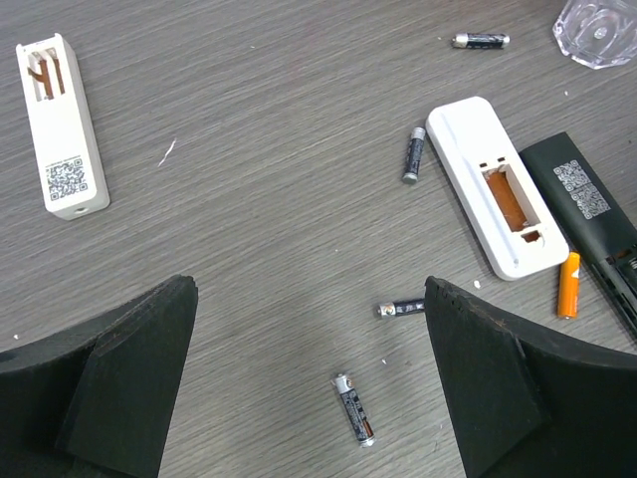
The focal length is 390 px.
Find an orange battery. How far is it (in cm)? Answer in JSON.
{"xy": [569, 278], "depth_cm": 24.8}
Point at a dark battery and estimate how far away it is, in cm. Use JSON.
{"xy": [463, 40], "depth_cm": 30.5}
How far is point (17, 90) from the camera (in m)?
0.309
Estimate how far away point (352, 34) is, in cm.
32.0
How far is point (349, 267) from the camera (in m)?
0.262
